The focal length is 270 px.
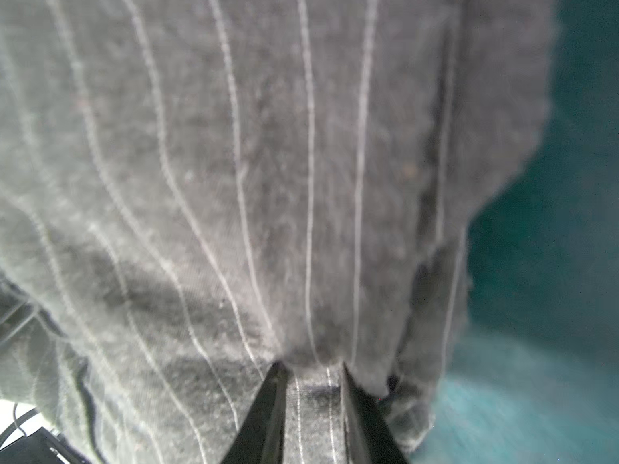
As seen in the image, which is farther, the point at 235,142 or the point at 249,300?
the point at 249,300

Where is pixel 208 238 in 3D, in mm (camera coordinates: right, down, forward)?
(-25, 1, 66)

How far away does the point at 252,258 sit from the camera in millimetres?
70

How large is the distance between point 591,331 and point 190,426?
129mm

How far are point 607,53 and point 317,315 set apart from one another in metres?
0.075

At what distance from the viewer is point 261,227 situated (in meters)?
0.064

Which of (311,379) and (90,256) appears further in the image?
(311,379)

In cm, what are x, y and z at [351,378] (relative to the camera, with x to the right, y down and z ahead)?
(1.2, 4.0, 8.1)

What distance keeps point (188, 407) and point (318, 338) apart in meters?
0.061

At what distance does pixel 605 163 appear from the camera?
1.76 inches

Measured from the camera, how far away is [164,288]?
0.253ft

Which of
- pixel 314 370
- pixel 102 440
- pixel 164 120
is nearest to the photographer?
pixel 164 120

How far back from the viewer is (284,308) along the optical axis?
3.18 inches

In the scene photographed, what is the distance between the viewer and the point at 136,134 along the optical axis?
0.168ft

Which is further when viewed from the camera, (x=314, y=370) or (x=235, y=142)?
(x=314, y=370)

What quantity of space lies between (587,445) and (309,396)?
7.9 centimetres

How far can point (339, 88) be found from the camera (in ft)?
0.150

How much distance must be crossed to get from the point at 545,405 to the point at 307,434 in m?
0.079

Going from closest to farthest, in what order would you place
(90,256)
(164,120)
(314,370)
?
(164,120), (90,256), (314,370)

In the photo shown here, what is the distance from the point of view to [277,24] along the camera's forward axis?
42mm

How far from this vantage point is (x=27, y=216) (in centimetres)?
6.4

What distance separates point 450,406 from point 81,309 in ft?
0.402

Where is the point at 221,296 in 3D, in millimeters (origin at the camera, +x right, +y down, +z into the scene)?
(-26, 18, 80)
